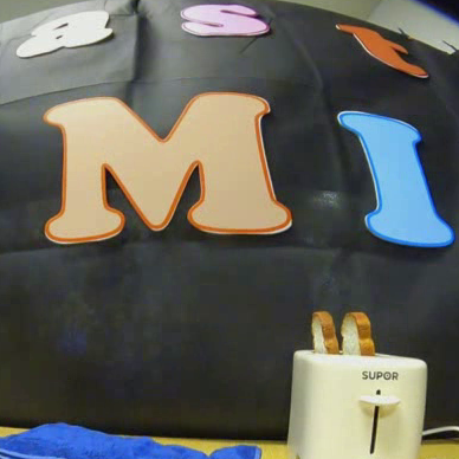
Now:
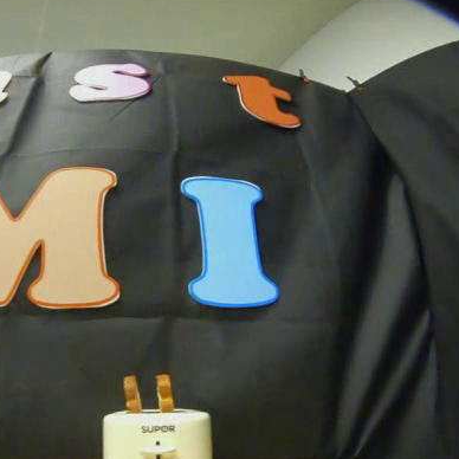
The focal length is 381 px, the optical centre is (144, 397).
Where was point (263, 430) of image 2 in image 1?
[437, 383]
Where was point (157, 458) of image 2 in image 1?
[376, 410]
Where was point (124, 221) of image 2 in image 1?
[284, 149]
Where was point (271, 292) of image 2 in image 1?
[447, 234]
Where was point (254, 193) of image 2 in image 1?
[412, 133]
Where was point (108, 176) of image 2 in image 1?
[259, 102]
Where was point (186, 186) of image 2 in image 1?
[343, 119]
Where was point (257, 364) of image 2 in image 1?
[436, 310]
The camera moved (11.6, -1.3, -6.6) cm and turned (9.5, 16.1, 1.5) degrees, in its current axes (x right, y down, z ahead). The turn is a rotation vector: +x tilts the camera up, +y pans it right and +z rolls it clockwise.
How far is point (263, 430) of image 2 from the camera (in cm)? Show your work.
Same point in image 1: (437, 383)
Lens distortion: too large to triangulate
Estimated depth ≈ 70.4 cm
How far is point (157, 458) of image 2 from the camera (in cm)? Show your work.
Same point in image 1: (376, 410)
Lens distortion: too large to triangulate
Estimated depth ≈ 44.4 cm
